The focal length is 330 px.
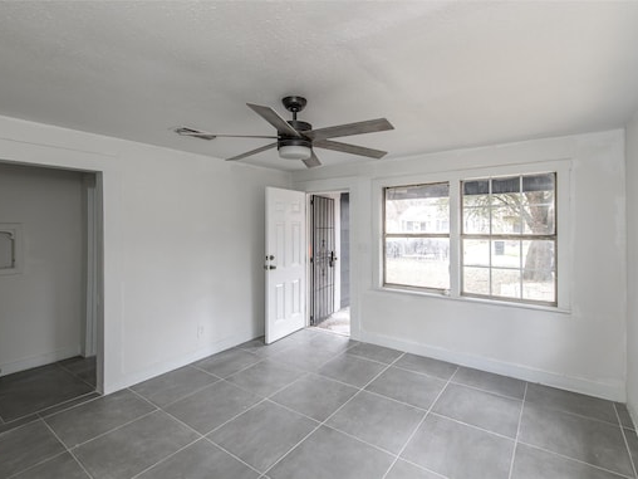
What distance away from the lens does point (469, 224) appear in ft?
11.8

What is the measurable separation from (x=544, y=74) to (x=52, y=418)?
4206 millimetres

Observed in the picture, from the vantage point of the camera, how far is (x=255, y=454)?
2.20m

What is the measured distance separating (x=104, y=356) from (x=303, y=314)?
250cm

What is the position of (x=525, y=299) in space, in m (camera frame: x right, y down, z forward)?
(2.10, 0.61, 3.27)

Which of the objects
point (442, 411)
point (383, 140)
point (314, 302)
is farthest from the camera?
point (314, 302)

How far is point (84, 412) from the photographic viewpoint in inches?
108

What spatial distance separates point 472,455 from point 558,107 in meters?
2.47

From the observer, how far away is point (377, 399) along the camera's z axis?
9.44 feet

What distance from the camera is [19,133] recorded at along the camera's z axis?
259 cm

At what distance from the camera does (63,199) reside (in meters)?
3.87

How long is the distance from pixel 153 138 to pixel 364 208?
2.49 metres

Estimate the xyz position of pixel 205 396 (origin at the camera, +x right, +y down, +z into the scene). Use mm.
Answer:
(-1022, 1417, 2982)

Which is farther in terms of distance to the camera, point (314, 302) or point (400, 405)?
point (314, 302)

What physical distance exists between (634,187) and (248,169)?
3.88 metres

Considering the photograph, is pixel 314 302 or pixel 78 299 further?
pixel 314 302

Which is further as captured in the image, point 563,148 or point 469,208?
point 469,208

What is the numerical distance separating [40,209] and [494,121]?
184 inches

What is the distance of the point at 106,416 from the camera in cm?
268

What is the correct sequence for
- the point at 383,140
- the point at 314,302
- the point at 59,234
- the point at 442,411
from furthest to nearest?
the point at 314,302 → the point at 59,234 → the point at 383,140 → the point at 442,411

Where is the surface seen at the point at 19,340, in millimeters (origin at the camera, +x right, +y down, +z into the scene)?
(-3208, 1079, 3594)

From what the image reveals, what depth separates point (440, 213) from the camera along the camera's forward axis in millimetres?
3832

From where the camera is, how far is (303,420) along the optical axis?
2.58 m
